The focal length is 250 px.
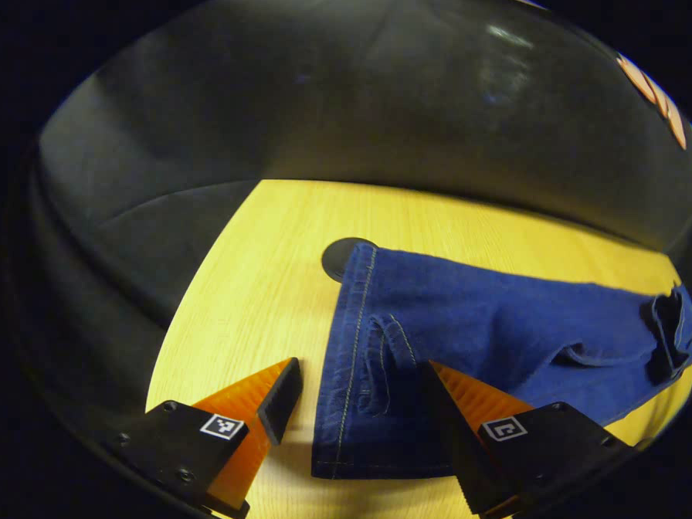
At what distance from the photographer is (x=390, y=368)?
0.150m

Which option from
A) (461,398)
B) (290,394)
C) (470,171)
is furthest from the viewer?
(470,171)

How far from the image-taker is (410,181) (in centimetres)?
29.1

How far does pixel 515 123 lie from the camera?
181 millimetres

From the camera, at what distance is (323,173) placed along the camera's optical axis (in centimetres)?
29.7

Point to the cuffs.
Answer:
(354,356)

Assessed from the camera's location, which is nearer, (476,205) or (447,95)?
(447,95)

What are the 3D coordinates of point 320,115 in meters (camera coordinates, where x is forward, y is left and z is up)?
(0.221, 0.030, 0.174)

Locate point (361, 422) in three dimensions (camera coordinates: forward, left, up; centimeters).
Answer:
(12.2, -0.7, -11.4)

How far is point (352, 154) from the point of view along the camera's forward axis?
26.5 centimetres

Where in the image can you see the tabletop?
[258,256]

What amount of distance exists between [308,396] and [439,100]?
31.4 centimetres

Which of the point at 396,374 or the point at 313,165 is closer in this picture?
the point at 396,374

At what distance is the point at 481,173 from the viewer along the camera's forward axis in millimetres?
256

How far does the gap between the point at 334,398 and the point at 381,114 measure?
0.286 meters

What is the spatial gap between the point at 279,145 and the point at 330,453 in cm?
33.2

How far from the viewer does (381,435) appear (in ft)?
0.371

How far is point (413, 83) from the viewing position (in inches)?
6.85

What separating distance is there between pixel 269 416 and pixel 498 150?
1.103ft
